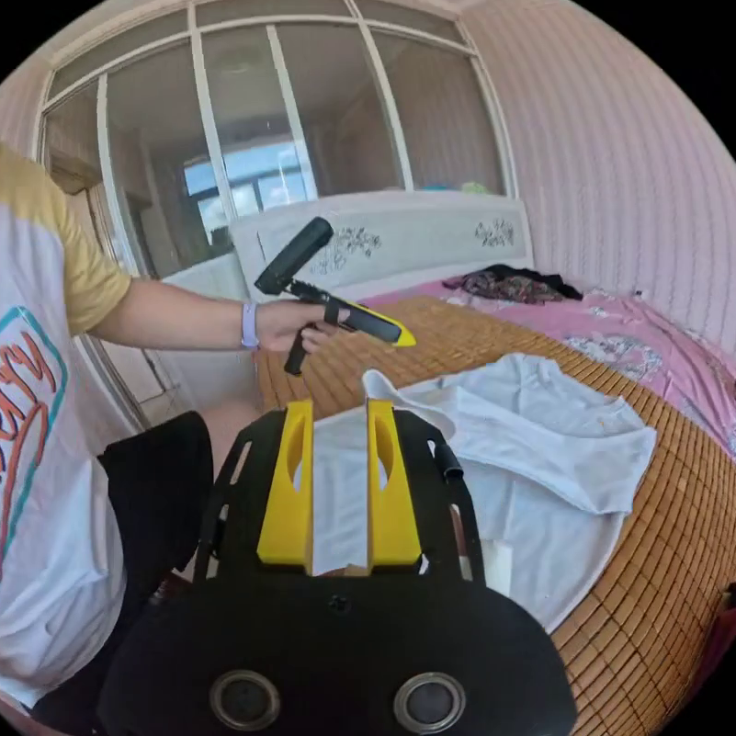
- camera distance the surface at (143, 436) minus the surface at (537, 528): 7.0 cm
- shallower of the surface at (200, 372) and the surface at (543, 323): The surface at (543, 323)
- foreground pick, the surface at (515, 537) vs the surface at (451, 620): The surface at (451, 620)
- camera-to-surface at (402, 198) distance: 124.5 cm
- the surface at (543, 323) to the surface at (402, 198) straight line: 94.5 cm
